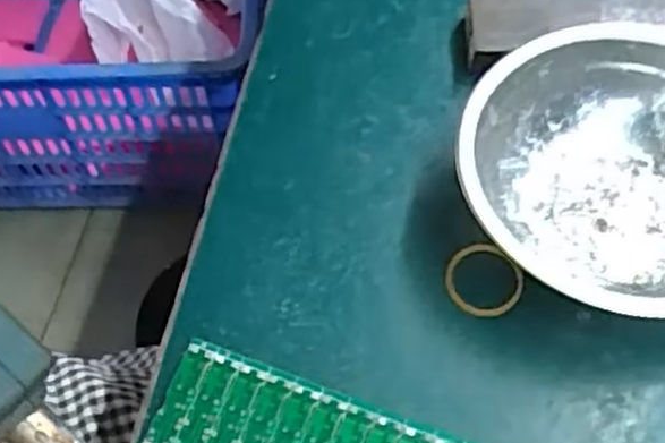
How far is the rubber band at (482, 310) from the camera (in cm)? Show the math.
Opposite edges: (443, 280), (525, 280)
Actual size ≈ 3.3 cm
Size in the image = 525 - 443 = 82 px
Focal length ≈ 830 px
Distance from the camera = focal length × actual size / size in the image = 830 × 3.3 / 82 = 33.4 cm
